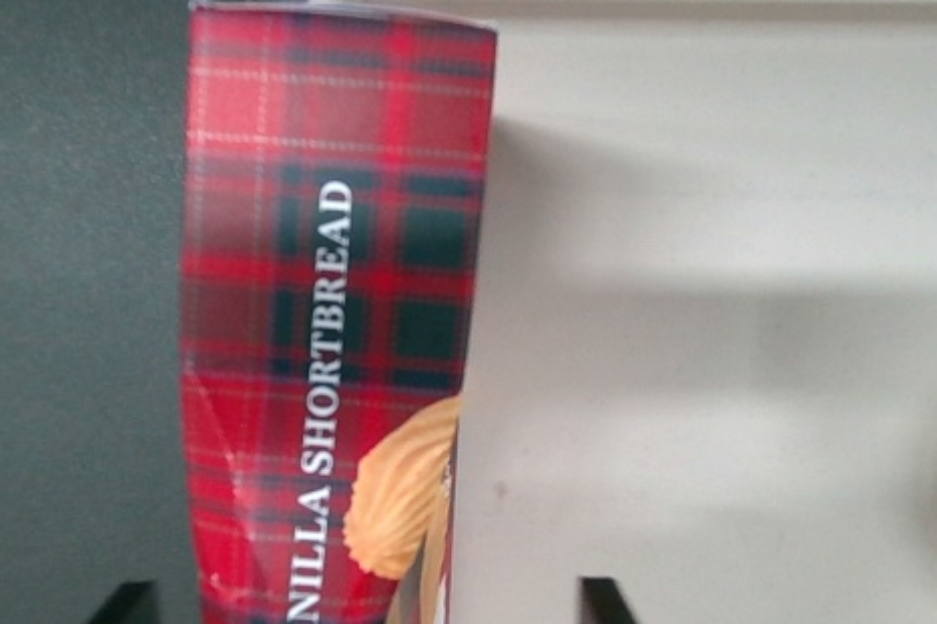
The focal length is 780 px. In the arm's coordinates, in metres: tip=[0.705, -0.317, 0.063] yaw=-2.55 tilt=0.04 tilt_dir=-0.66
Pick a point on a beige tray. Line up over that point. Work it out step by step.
Beige tray: at (737, 251)
Where the gripper would land: (363, 590)
Offset right in the image ≈ 0.097 m
Offset up in the image ≈ 0.070 m
Image right, in the arm's axes = (cos(yaw), sin(yaw)) = (cos(-2.55), sin(-2.55)) = (-0.830, -0.558)
Image up, in the arm's axes = (-sin(yaw), cos(yaw)) = (0.558, -0.830)
Move = offset right * image right + offset up * image up = 0.097 * (-0.830, -0.558) + 0.070 * (0.558, -0.830) = (-0.041, -0.112) m
Goal = tip + move = (0.705, -0.317) + (-0.041, -0.112) = (0.664, -0.429) m
Distance to move = sqrt((-0.041)^2 + (-0.112)^2) = 0.119 m
Lined up before moving (within 0.02 m)? 0.119 >= 0.02, so no
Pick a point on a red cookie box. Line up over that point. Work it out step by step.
Red cookie box: at (326, 354)
Where the gripper would land: (363, 590)
Offset right in the image ≈ 0.002 m
Offset up in the image ≈ 0.059 m
Image right, in the arm's axes = (cos(yaw), sin(yaw)) = (cos(-2.55), sin(-2.55)) = (-0.830, -0.558)
Image up, in the arm's axes = (-sin(yaw), cos(yaw)) = (0.558, -0.830)
Move = offset right * image right + offset up * image up = 0.002 * (-0.830, -0.558) + 0.059 * (0.558, -0.830) = (0.031, -0.050) m
Goal = tip + move = (0.705, -0.317) + (0.031, -0.050) = (0.736, -0.367) m
Distance to move = sqrt(0.031^2 + (-0.050)^2) = 0.059 m
Lined up before moving (within 0.02 m)? 0.059 >= 0.02, so no
